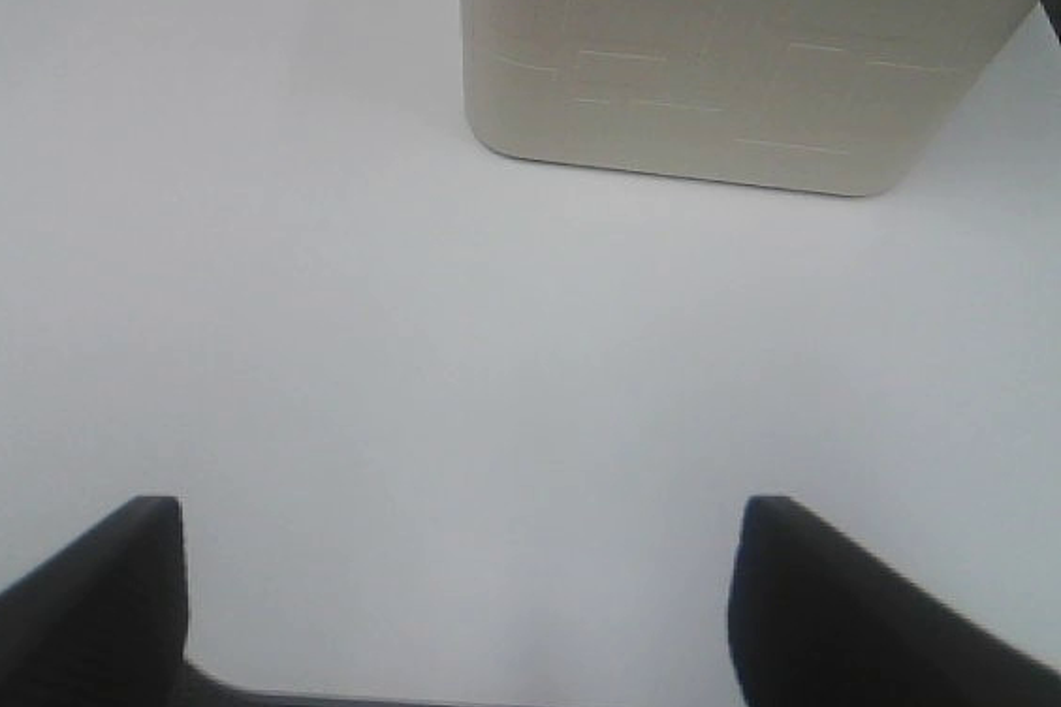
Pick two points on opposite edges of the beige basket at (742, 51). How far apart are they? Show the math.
Physical size ~ 17.2 cm
Edges: (463, 48), (1001, 48)
Size in pixels = 1001 - 463 = 538 px
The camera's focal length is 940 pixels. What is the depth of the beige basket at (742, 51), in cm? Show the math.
Distance from the camera = focal length * physical size / size in pixels = 940 * 17.2 / 538 = 30.1 cm
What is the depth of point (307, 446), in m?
0.300
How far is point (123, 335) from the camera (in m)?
0.323
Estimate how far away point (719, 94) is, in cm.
32.8
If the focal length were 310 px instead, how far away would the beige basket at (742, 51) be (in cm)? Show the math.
Distance from the camera = focal length * physical size / size in pixels = 310 * 17.2 / 538 = 9.9 cm
